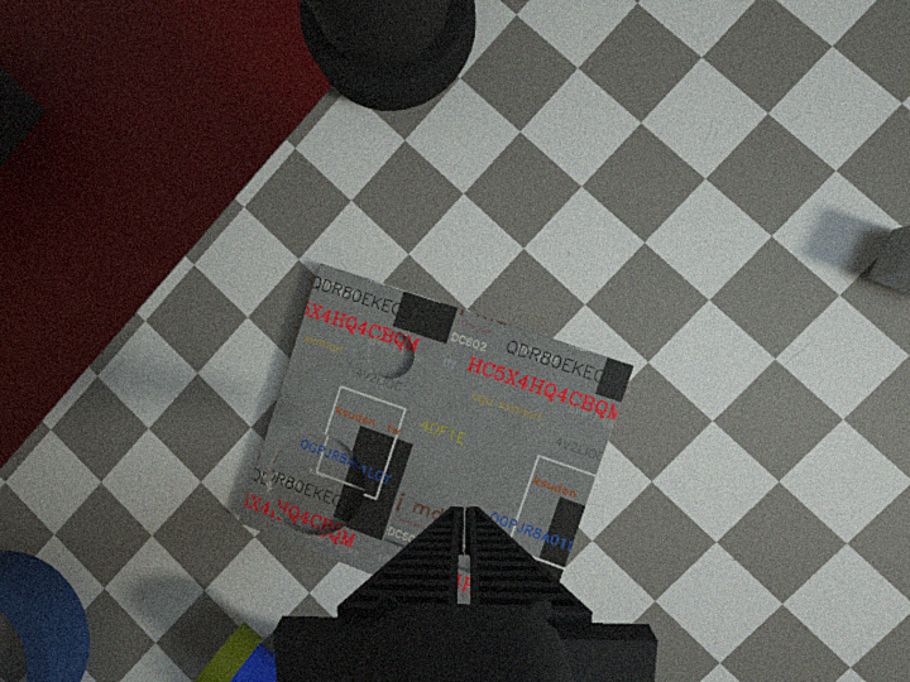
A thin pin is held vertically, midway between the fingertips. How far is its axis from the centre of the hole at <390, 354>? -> approximately 71 mm
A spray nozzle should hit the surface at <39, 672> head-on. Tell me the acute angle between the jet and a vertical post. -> approximately 0 deg
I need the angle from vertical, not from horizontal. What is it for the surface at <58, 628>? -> approximately 0 deg
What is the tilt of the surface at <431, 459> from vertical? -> approximately 90 deg
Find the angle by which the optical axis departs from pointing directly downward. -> approximately 5 deg
